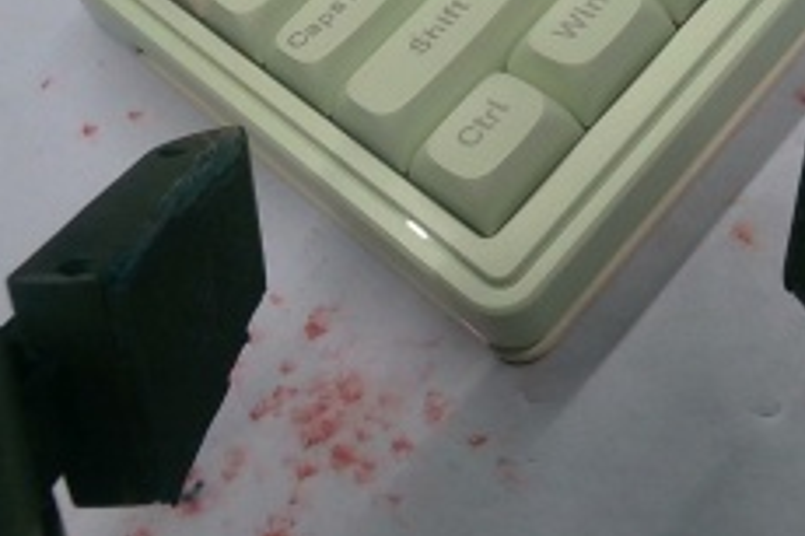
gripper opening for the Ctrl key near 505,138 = 2.2 cm.
